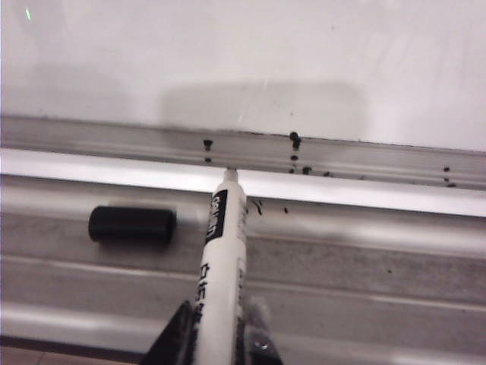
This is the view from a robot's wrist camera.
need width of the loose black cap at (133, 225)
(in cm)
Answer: 1.7 cm
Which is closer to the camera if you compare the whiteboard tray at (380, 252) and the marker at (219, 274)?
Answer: The marker
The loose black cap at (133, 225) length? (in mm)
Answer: 35 mm
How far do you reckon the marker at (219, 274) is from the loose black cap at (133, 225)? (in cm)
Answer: 5.5 cm
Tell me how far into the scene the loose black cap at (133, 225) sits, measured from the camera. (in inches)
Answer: 5.6 in
